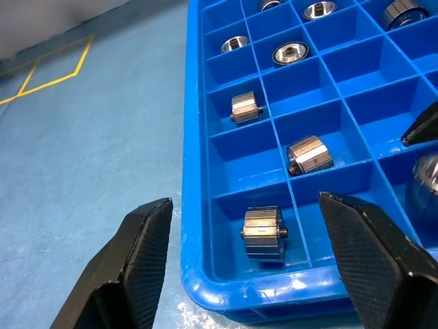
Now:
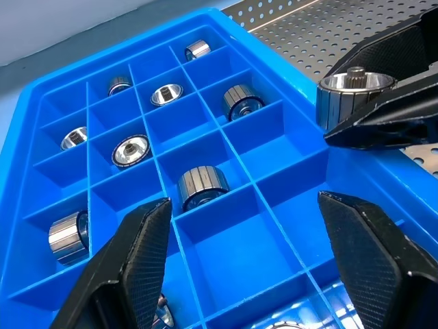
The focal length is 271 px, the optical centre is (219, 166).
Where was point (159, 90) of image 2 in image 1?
[313, 6]
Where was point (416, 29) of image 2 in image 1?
out of view
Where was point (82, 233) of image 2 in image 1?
[256, 106]
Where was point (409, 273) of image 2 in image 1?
on the gripper
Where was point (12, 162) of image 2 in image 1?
[197, 52]
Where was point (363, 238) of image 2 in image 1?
on the gripper
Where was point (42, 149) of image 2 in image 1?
[209, 50]
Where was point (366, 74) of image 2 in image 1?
out of view
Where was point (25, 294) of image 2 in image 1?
[220, 137]
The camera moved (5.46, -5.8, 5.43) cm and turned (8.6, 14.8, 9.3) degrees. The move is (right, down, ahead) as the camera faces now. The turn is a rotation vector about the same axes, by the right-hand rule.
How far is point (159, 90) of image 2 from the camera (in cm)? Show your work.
Match in image 1: (313, 6)
Lens distortion: small
Corrected for the turn = (313, 6) rotated by (-8.6, -14.8, -9.3) degrees = (215, 56)
Shift in x = 215 - 159 = 56 px
Pixels from centre = 215 - 219 = -4 px
Depth = (focal length * move right - pixels from centre * move ahead) / shift = (271 * 5.46 - (-4) * 5.43) / 56 = (1479.66 - (-21.72)) / 56 = 1501.38 / 56 = 26.8 cm
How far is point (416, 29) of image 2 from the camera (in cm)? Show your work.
Match in image 1: out of view, so can't triangulate
Estimated depth: about 12.8 cm
